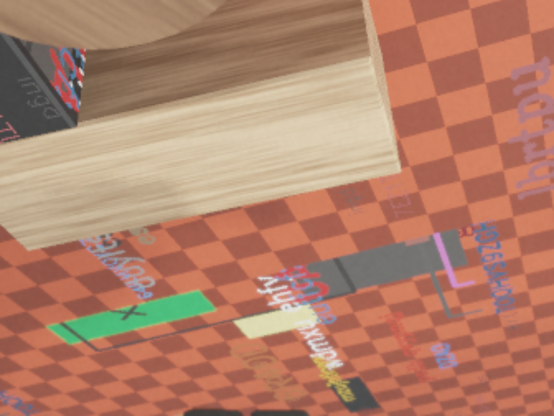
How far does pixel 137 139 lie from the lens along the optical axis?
7.68 inches

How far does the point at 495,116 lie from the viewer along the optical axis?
0.852 ft

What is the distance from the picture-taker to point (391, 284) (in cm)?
34.3

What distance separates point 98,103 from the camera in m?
0.193

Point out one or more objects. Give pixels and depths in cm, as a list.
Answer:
- block [208, 113]: 18.9 cm

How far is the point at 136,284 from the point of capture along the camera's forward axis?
333 mm

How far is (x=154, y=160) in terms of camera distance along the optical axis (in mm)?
201

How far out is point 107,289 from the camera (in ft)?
1.098

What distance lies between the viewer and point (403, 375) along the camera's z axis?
0.419 meters
